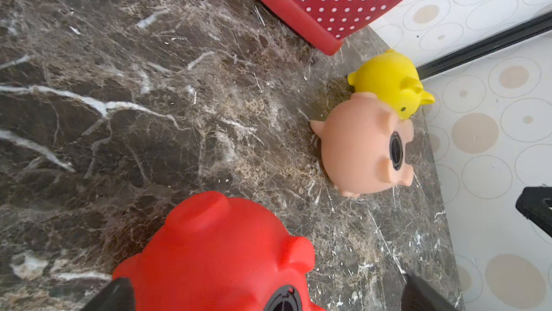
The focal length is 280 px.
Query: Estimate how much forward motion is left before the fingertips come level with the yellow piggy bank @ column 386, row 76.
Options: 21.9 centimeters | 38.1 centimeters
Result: 38.1 centimeters
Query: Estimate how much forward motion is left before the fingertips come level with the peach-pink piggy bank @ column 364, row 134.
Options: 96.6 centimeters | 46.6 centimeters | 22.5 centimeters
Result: 22.5 centimeters
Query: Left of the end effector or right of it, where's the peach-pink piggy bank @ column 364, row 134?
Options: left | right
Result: right
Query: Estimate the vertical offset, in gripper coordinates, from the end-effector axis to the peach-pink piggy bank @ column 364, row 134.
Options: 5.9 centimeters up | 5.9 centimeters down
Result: 5.9 centimeters down
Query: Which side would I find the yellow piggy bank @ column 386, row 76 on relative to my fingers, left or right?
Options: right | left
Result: right
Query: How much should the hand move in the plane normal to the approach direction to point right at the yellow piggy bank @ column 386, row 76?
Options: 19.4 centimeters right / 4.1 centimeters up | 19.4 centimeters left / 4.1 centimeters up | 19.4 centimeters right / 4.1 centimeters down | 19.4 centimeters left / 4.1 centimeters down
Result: 19.4 centimeters right / 4.1 centimeters down
